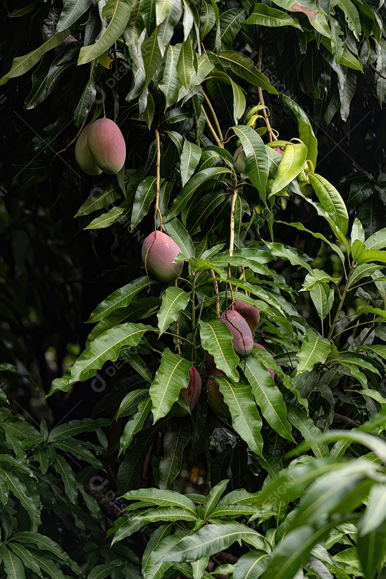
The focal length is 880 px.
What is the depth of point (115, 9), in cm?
162.9
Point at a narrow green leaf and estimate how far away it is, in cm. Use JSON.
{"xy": [268, 396], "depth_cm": 170.0}
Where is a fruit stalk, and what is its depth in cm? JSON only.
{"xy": [157, 184], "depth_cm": 188.2}
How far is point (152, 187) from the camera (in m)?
1.94
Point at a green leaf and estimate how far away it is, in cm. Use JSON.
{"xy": [207, 541], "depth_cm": 134.1}
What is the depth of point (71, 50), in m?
1.91
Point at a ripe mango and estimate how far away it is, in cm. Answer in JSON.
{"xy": [106, 145], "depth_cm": 184.3}
